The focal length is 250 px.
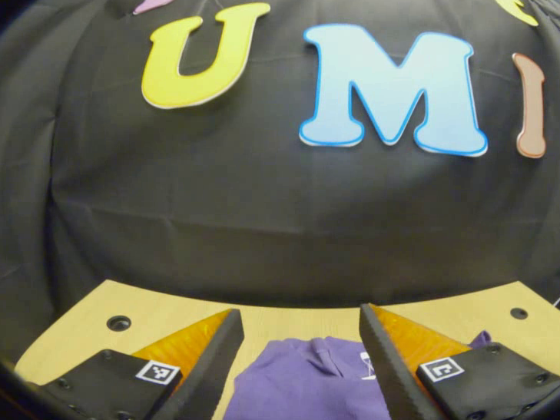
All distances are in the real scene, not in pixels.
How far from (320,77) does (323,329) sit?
1.975 ft

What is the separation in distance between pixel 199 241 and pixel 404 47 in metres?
0.728

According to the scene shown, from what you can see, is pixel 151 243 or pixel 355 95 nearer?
pixel 355 95

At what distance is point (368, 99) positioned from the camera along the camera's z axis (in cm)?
43.7

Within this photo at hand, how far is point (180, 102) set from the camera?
0.509 m

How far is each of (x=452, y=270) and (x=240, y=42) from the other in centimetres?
84.6

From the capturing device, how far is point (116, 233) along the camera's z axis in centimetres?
62.2

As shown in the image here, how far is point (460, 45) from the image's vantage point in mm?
351

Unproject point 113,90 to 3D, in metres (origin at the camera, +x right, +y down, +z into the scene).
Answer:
(-0.518, -0.399, 0.530)

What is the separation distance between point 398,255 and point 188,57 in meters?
0.770

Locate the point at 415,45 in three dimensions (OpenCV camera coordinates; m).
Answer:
(0.309, -0.439, 0.385)

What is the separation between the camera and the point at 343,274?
0.539m

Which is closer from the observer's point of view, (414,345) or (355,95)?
(414,345)

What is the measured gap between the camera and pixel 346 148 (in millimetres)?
469

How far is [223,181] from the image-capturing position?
0.529m

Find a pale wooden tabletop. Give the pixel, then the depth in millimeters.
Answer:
[301,322], 467 millimeters

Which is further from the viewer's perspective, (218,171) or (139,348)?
(218,171)

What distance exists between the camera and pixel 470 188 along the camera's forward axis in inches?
17.24
